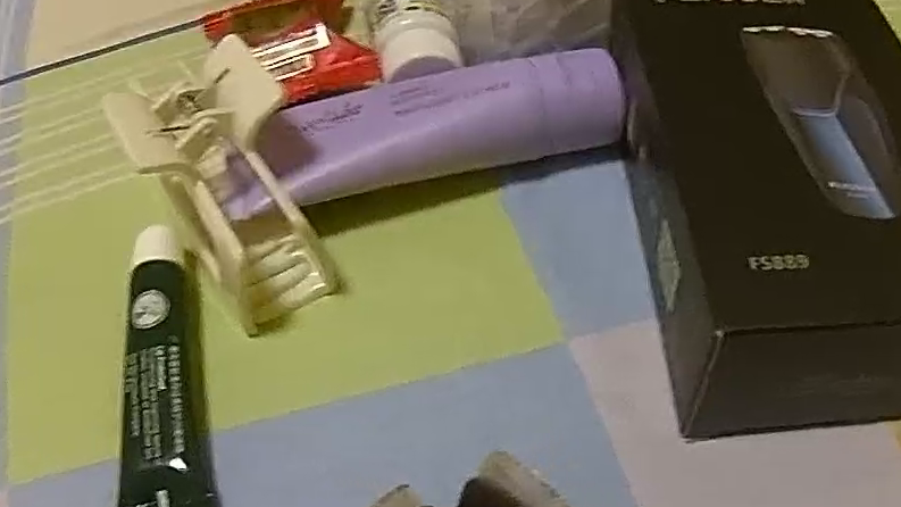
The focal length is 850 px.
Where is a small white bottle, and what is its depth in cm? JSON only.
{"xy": [410, 25], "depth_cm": 24.4}
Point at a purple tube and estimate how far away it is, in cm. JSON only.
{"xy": [505, 113], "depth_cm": 22.6}
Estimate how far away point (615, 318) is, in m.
0.211
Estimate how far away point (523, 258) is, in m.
0.224
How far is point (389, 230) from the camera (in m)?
0.230
